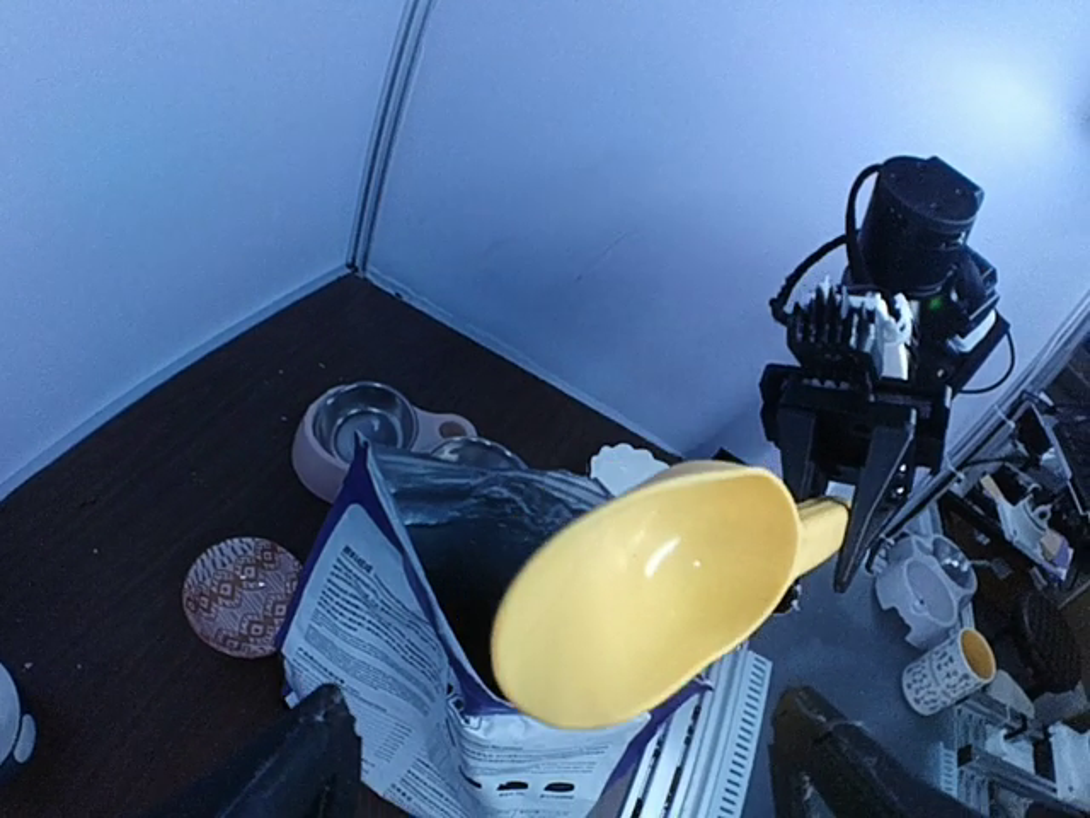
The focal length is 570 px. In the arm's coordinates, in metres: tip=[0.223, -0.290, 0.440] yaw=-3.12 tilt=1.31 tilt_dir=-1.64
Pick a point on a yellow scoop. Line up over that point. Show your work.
Yellow scoop: pixel (653, 587)
Spot straight below the gripper: below the picture
Gap right in the picture ≈ 0.034 m
Gap up in the picture ≈ 0.053 m
Picture right, in the arm's axes = (cos(yaw), sin(yaw)) = (cos(-3.12), sin(-3.12)) = (-1.000, -0.022)
Picture up, in the arm's axes = (-sin(yaw), cos(yaw)) = (0.022, -1.000)
Move = gap right * picture right + gap up * picture up = 0.034 * (-1.000, -0.022) + 0.053 * (0.022, -1.000) = (-0.033, -0.054) m
New position = tip + move = (0.223, -0.290) + (-0.033, -0.054) = (0.190, -0.344) m
Length of the move = sqrt((-0.033)^2 + (-0.054)^2) = 0.063 m
Lined up to begin with (within 0.02 m)? 0.063 >= 0.02, so no
